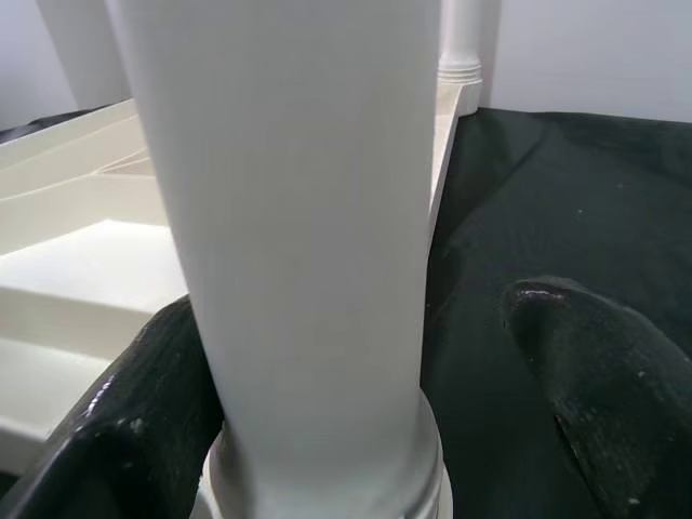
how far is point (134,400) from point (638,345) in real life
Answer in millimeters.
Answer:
roughly 73 mm
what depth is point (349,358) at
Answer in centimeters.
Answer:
Roughly 6.2 cm.
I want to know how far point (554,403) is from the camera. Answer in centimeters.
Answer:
Looks like 7.8 cm.
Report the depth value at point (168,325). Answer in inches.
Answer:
That's 2.7 in.
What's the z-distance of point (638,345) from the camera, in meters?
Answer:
Looks like 0.065 m.
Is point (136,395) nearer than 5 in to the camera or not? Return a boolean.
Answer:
true
